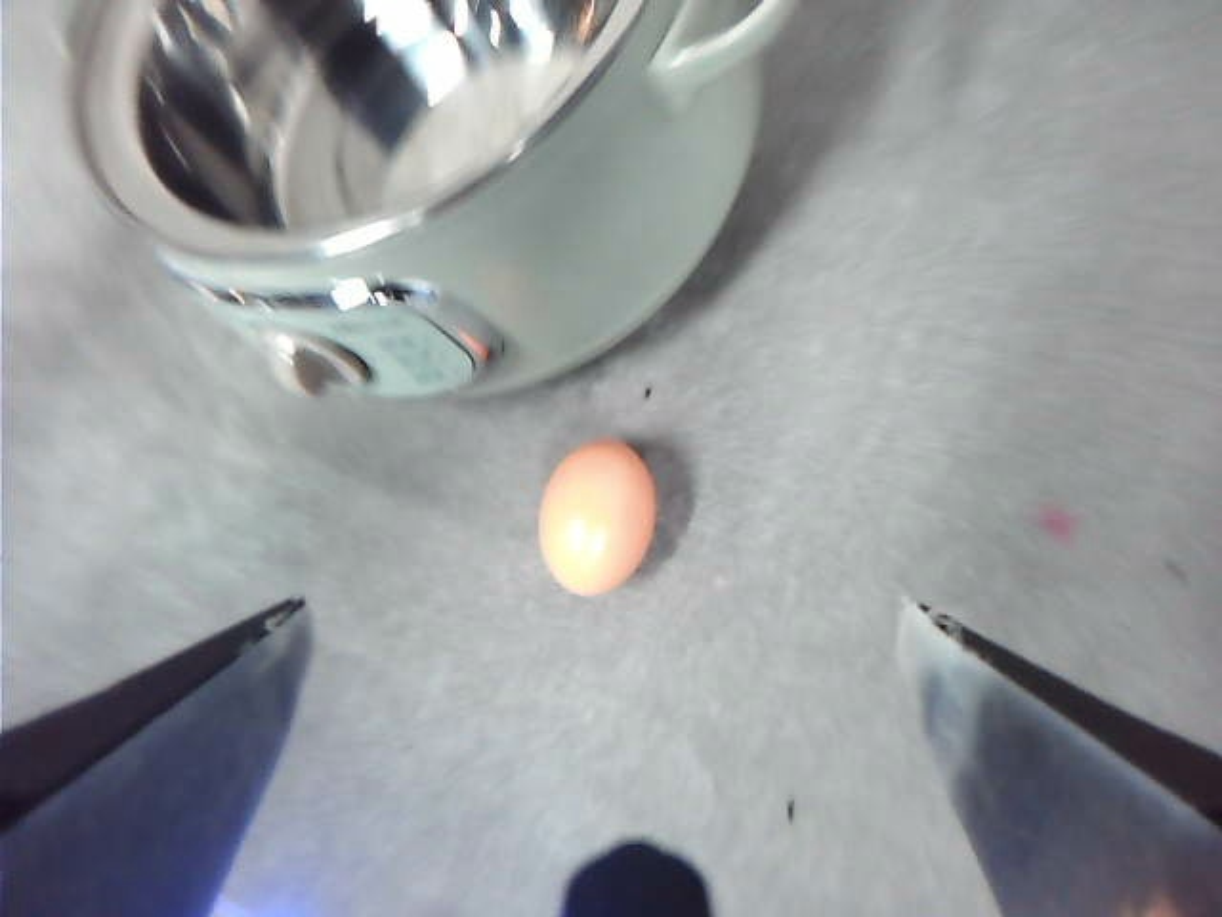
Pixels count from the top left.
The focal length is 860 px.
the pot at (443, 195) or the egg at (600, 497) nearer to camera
the pot
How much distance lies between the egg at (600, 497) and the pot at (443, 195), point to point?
11.9 cm
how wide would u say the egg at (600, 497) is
4.3 cm
